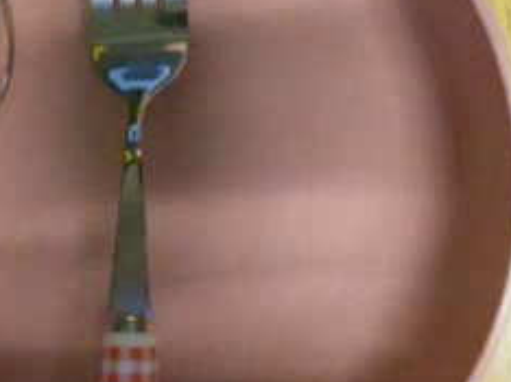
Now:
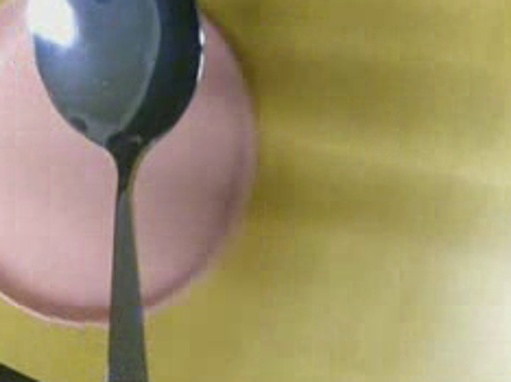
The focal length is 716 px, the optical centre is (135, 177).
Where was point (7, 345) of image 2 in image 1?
out of view
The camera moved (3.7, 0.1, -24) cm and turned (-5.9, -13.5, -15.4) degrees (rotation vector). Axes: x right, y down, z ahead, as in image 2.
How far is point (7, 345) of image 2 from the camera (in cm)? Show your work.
Same point in image 1: out of view, so can't triangulate
Depth ≈ 44.1 cm
